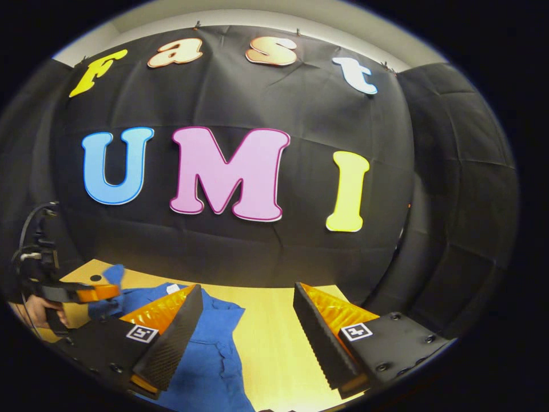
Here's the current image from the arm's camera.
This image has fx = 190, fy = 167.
the surface at (239,239) distance from the surface at (130,91) (centimetres) = 85.0
the surface at (354,127) observed depth (centimetres) = 64.9
depth at the surface at (313,268) (centimetres) = 69.6
true distance the surface at (354,127) to the surface at (226,142) (centimetres) = 51.9
the surface at (313,268) ↔ the surface at (196,110) distance (centimetres) = 82.0
distance from camera to the surface at (130,91) (centimetres) = 43.3
lens-to-surface at (301,185) distance (centimetres) = 62.9
